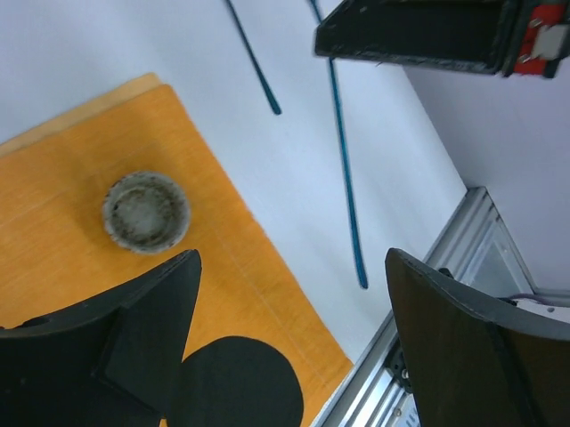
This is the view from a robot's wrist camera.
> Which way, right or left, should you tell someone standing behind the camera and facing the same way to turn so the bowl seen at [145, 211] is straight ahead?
Left
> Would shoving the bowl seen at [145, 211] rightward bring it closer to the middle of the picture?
Yes
